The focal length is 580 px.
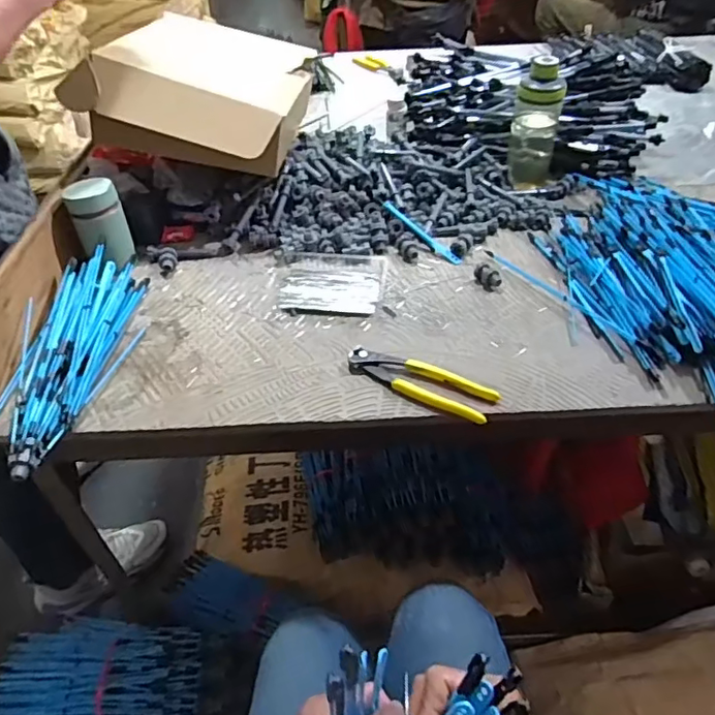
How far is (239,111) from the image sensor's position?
76.3cm

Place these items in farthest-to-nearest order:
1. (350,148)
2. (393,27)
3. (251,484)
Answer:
(393,27), (251,484), (350,148)

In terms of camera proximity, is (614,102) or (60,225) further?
(614,102)

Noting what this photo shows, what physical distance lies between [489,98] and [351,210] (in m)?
0.29

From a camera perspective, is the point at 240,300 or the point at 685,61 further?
the point at 685,61

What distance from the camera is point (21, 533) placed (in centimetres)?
104.8

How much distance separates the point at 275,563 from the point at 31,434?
64.1 cm

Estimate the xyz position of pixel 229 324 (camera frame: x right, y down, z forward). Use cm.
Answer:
(-15.6, -4.0, 70.8)

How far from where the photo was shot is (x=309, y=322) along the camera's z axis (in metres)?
0.71

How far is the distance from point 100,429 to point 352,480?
0.52 m

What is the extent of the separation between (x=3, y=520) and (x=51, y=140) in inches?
68.38

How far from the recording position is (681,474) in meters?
1.11

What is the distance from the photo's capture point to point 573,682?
3.114ft

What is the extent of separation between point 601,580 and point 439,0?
1.69 metres

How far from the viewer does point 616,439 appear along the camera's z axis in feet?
2.85

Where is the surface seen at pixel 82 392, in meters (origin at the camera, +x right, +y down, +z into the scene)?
(-0.289, 0.036, 0.609)

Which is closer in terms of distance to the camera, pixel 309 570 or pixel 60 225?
pixel 60 225

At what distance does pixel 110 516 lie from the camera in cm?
134.7

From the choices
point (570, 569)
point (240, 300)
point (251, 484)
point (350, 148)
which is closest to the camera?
point (240, 300)

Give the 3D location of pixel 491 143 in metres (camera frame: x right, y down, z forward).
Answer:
(0.221, -0.354, 0.959)

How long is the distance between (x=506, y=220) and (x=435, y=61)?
38.8 centimetres

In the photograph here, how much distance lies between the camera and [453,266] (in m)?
0.78

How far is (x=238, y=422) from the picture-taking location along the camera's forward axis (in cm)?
59.8
